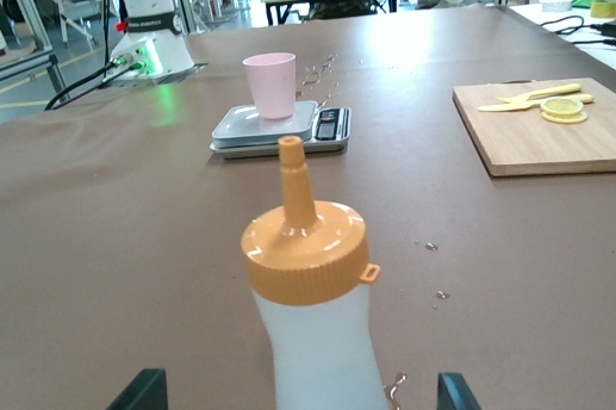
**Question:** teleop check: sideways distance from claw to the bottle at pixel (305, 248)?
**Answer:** left by 0.001 metres

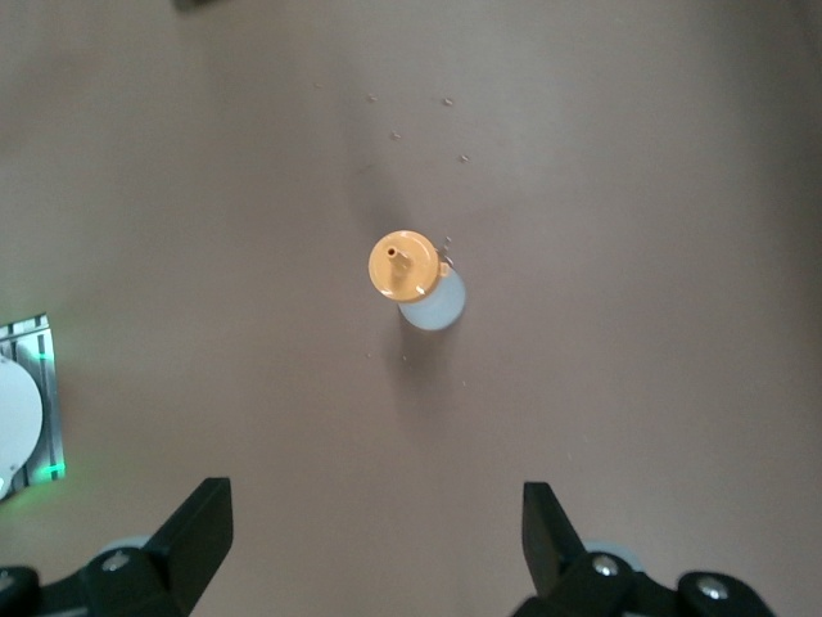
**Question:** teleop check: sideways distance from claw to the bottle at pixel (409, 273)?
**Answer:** right by 0.009 metres

